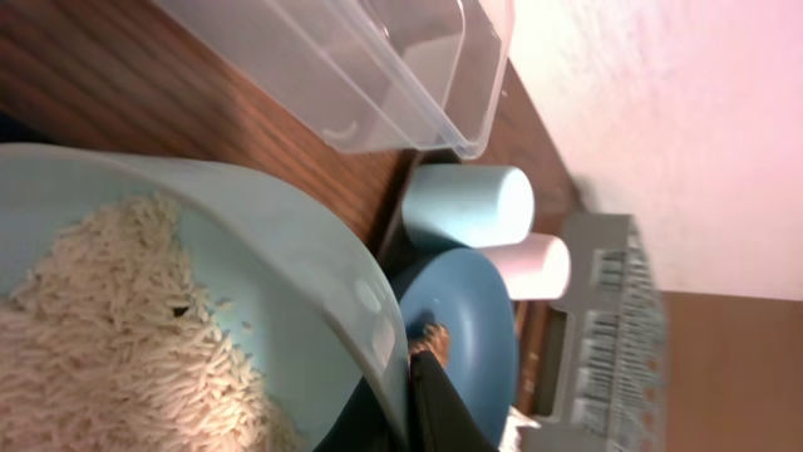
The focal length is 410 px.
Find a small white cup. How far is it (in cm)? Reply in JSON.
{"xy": [469, 202], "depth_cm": 29.6}
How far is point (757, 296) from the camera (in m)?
0.934
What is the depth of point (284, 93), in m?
0.223
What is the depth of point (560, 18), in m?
0.424
